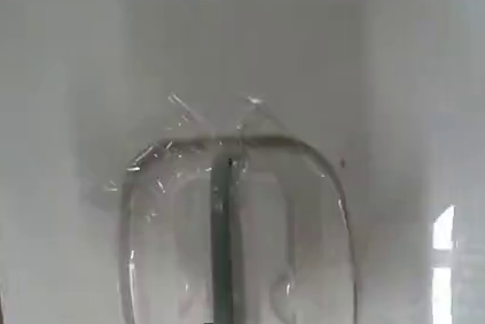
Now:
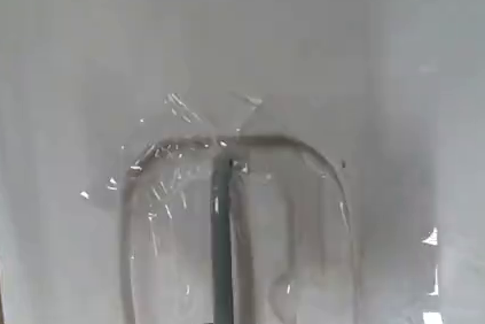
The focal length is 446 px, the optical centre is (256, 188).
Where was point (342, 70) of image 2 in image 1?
out of view
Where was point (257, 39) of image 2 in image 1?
out of view
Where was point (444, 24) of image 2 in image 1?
out of view
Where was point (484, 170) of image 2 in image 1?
out of view
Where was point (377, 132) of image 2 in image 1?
out of view
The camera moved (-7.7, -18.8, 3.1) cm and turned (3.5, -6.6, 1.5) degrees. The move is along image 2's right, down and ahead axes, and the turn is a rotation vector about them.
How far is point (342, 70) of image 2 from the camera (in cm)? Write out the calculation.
Match in image 1: out of view, so can't triangulate
Estimated depth ≈ 17.6 cm
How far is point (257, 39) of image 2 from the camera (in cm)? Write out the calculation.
Match in image 1: out of view, so can't triangulate
Estimated depth ≈ 18.3 cm
